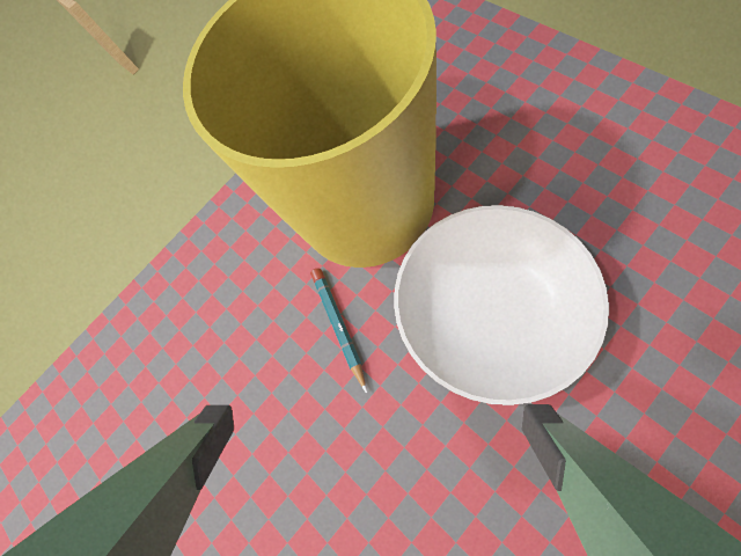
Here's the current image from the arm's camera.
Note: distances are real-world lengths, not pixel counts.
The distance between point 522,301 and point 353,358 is 13.9cm.
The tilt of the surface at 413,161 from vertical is 2°.
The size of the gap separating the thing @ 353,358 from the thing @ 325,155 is 1.1cm.
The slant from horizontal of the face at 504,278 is 0°.
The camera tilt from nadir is 21°.
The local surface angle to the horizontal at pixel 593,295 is 59°.
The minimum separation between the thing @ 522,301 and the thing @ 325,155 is 0.9cm.
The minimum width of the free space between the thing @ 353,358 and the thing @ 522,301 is 4.8cm.
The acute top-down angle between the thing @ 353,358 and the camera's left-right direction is 66°.
